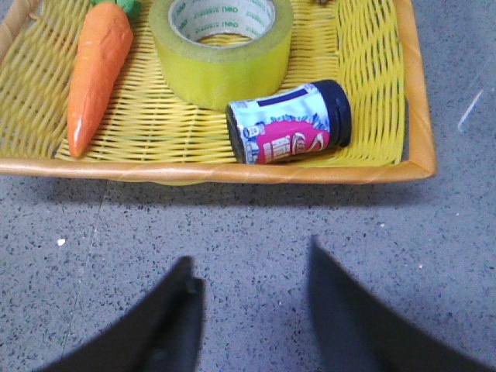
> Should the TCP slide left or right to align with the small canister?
right
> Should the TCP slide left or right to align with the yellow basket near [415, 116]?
right
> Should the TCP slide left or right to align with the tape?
left
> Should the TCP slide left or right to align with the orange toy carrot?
left
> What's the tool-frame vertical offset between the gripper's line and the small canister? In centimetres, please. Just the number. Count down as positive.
-1.7
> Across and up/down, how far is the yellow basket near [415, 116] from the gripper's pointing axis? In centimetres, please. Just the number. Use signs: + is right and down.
[9.9, -2.3]
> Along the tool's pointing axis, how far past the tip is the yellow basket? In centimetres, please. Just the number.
13.5
